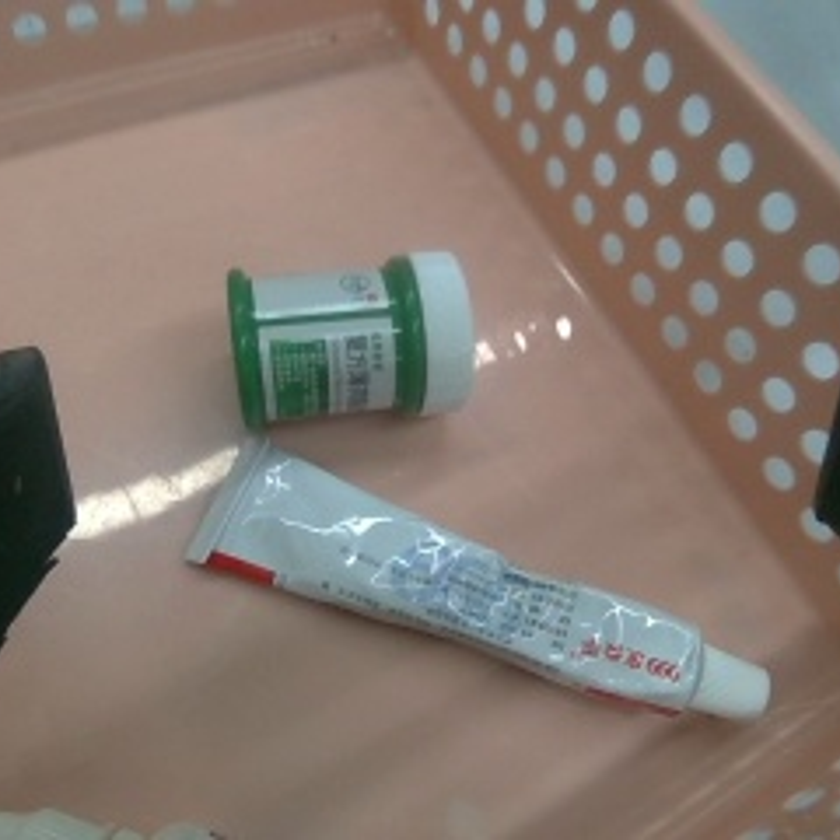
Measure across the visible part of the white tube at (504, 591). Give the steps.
Real size ≈ 13.4 cm
Edges: (217, 497), (768, 679)
Apparent size = √((768 − 217)² + (679 − 497)²) = 580 px
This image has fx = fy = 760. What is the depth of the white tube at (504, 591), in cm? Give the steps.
Distance from the camera = focal length × real size ÷ apparent size = 760 × 13.4 ÷ 580 = 17.6 cm
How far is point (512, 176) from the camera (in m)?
0.24
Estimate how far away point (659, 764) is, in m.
0.17
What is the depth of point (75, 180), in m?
0.22
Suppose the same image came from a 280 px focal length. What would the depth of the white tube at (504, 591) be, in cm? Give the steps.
Distance from the camera = focal length × real size ÷ apparent size = 280 × 13.4 ÷ 580 = 6.5 cm
